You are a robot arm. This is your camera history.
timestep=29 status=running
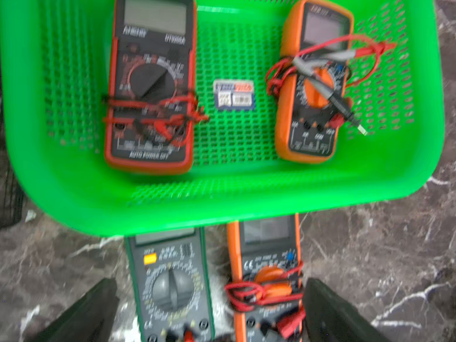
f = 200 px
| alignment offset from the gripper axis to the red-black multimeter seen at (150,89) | 5.8 centimeters to the left; 7.2 centimeters up. |
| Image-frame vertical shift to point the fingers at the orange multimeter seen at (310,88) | Up. |
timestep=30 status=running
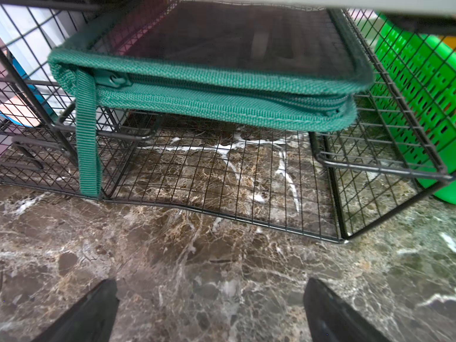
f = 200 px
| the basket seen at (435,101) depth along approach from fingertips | 11.2 centimeters. |
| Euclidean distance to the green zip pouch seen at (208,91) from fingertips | 9.9 centimeters. |
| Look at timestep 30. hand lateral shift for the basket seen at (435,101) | 18.9 centimeters to the right. |
